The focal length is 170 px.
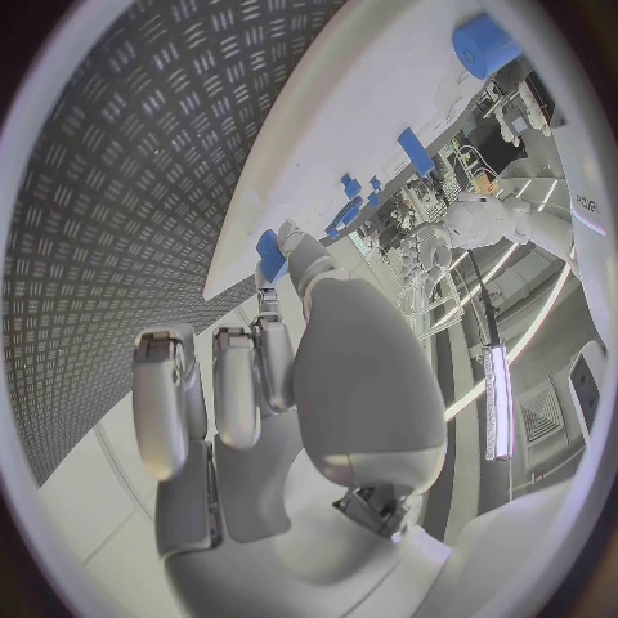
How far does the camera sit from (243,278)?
21.6cm

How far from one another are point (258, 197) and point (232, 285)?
0.126 m

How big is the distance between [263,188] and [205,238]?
0.048m

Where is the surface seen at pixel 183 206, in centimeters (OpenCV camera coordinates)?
(-5.9, -4.1, 6.9)

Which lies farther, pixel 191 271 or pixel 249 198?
pixel 191 271

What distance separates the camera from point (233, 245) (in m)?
0.125

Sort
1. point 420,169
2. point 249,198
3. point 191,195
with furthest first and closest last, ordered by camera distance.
point 420,169
point 249,198
point 191,195

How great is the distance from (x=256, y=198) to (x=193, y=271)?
0.229 feet

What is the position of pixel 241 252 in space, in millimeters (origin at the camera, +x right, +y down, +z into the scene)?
(-55, -40, 147)

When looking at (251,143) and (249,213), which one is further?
(249,213)

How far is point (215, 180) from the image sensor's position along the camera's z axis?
0.073 meters

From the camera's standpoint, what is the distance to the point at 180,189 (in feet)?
0.198

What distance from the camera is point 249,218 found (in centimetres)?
11.0

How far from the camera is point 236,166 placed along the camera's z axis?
75 millimetres

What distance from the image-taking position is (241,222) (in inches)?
4.21

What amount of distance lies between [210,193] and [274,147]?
3.8cm

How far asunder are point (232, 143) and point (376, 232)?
6.936 feet

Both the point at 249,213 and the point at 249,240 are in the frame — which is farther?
the point at 249,240

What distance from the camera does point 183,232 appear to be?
0.082 metres

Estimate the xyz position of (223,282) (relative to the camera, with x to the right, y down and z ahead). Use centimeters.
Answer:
(-8.5, -2.3, 17.5)

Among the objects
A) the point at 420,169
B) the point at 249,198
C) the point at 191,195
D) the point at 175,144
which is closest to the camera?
the point at 175,144

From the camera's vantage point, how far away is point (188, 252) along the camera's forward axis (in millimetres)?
100
